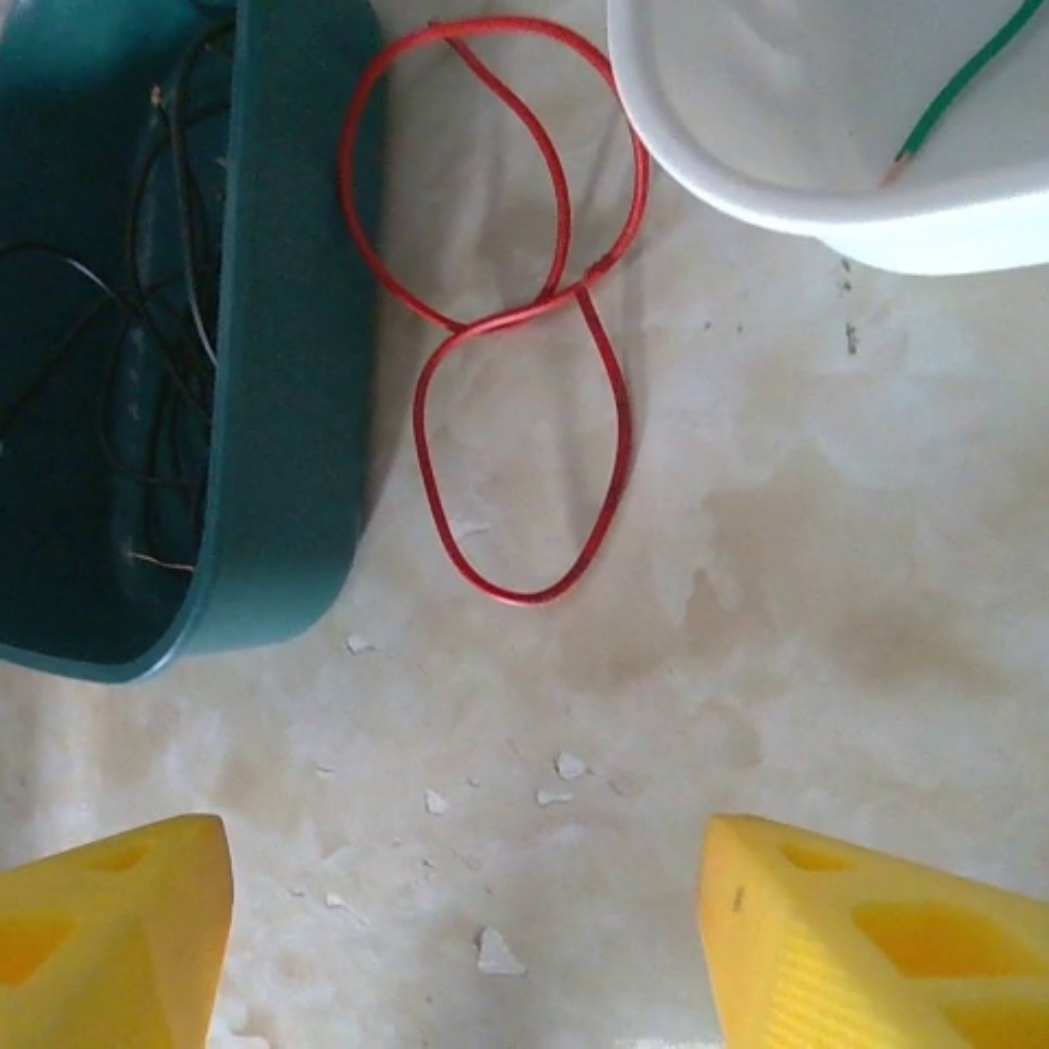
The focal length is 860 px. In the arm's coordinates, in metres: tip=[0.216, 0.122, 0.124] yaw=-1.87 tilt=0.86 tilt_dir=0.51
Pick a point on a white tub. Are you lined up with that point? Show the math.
White tub: pixel (776, 108)
Spot straight below the gripper: (810, 740)
Gap right in the picture ≈ 0.003 m
Gap up in the picture ≈ 0.136 m
Picture right, in the arm's axes = (cos(yaw), sin(yaw)) = (cos(-1.87), sin(-1.87)) = (-0.295, -0.956)
Picture up, in the arm's axes = (-sin(yaw), cos(yaw)) = (0.956, -0.295)
Move = gap right * picture right + gap up * picture up = 0.003 * (-0.295, -0.956) + 0.136 * (0.956, -0.295) = (0.129, -0.043) m
New position = tip + move = (0.216, 0.122) + (0.129, -0.043) = (0.345, 0.079) m
Length of the move = sqrt(0.129^2 + (-0.043)^2) = 0.136 m
Lined up (within 0.02 m)? 0.136 >= 0.02, so no
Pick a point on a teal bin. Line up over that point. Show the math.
Teal bin: pixel (57, 588)
Spot straight below the gripper: (810, 740)
Gap right in the picture ≈ -0.260 m
Gap up in the picture ≈ 0.038 m
Picture right, in the arm's axes = (cos(yaw), sin(yaw)) = (cos(-1.87), sin(-1.87)) = (-0.295, -0.956)
Picture up, in the arm's axes = (-sin(yaw), cos(yaw)) = (0.956, -0.295)
Move = gap right * picture right + gap up * picture up = -0.260 * (-0.295, -0.956) + 0.038 * (0.956, -0.295) = (0.113, 0.237) m
New position = tip + move = (0.216, 0.122) + (0.113, 0.237) = (0.329, 0.359) m
Length of the move = sqrt(0.113^2 + 0.237^2) = 0.263 m
Lined up already (within 0.02 m)? 0.263 >= 0.02, so no
